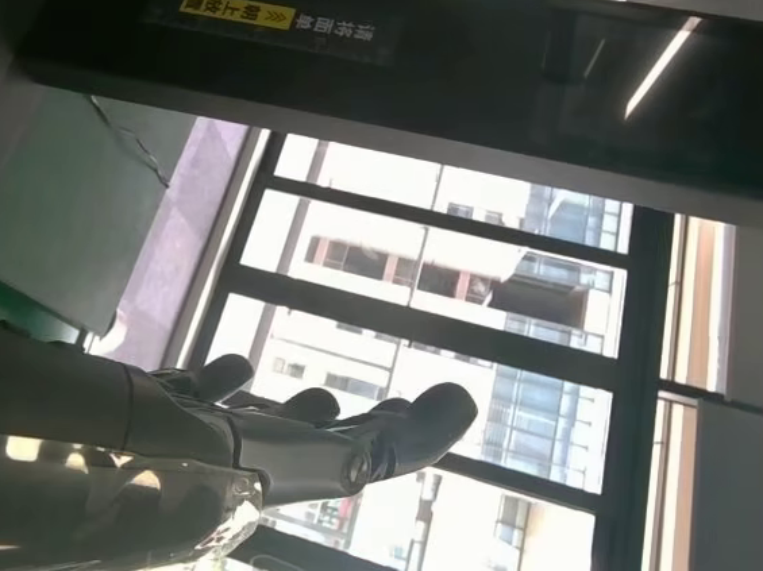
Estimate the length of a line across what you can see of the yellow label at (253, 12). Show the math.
True size ≈ 8.9 cm
Edges: (182, 0), (293, 20)
Size in the image = sqrt((293 - 182)^2 + (20 - 0)^2) = 113 px
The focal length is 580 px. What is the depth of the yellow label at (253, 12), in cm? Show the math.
Distance = focal length * true size / size in the image = 580 * 8.9 / 113 = 45.7 cm
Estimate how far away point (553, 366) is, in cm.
254.1
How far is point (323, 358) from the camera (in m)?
2.655
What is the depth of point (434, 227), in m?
2.840
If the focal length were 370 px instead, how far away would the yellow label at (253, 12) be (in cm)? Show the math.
Distance = focal length * true size / size in the image = 370 * 8.9 / 113 = 29.1 cm
